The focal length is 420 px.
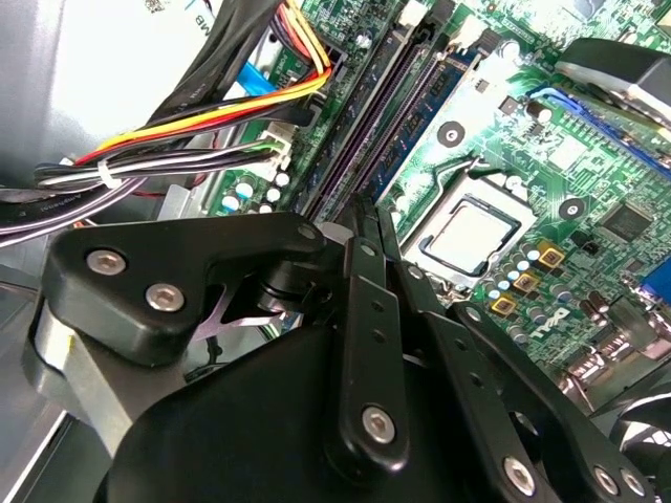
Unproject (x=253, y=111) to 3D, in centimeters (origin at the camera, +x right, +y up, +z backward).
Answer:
(-2.6, 4.4, -13.3)

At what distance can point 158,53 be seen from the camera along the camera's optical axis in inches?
7.14

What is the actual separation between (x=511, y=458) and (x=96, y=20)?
0.214 meters

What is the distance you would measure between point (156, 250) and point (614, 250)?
0.227 m

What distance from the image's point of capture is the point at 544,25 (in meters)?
0.159

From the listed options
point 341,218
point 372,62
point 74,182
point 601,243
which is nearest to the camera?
point 74,182

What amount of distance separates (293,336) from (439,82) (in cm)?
12.9

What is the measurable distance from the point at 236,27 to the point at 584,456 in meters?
0.127

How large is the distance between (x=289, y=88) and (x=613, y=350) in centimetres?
24.2

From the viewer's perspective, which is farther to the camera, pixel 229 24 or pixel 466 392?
pixel 229 24

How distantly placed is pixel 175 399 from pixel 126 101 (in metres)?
0.176

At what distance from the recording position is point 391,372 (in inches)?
3.05

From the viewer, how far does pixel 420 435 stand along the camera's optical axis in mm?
76

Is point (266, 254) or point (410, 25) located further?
point (410, 25)

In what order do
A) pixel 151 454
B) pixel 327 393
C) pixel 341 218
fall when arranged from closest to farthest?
pixel 151 454
pixel 327 393
pixel 341 218

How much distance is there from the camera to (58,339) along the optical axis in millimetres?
74

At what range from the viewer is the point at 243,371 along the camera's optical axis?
73mm

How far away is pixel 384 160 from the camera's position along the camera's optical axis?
18.8 centimetres

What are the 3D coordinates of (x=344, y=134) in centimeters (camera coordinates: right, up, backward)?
(0.4, 4.8, -17.5)

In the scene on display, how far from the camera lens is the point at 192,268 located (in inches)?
3.27

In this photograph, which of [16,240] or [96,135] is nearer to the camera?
[16,240]

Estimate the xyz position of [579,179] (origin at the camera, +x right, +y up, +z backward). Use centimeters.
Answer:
(11.6, 3.2, -19.5)

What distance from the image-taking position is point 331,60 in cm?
15.4
